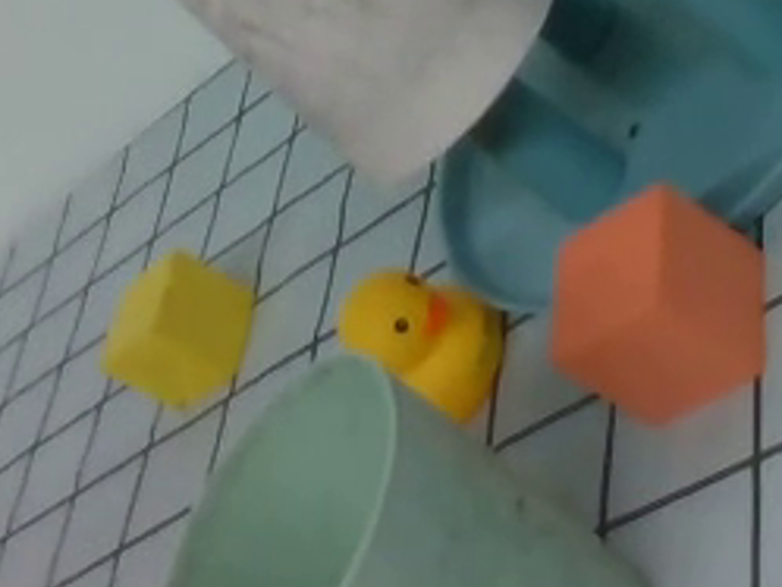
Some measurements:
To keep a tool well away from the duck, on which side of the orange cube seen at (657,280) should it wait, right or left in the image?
Right

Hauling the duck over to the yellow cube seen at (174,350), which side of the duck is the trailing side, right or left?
Right

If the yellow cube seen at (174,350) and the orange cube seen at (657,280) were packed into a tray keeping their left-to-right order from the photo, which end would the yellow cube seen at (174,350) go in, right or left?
Left

